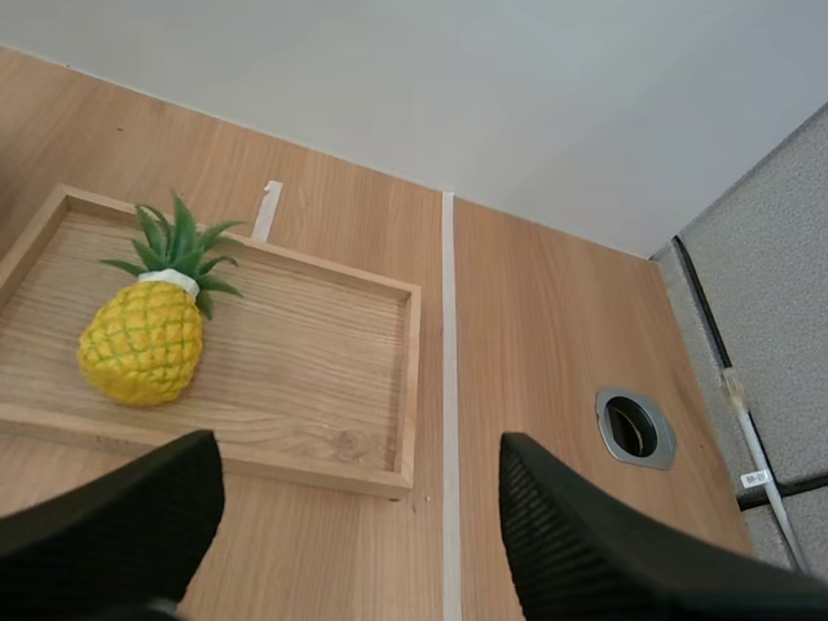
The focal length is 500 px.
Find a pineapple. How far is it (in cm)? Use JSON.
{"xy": [139, 349], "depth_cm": 24.9}
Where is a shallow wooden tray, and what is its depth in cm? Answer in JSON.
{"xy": [303, 387], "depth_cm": 33.2}
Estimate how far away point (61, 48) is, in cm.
40.7
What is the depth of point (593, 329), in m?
0.482
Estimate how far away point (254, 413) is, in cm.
31.0
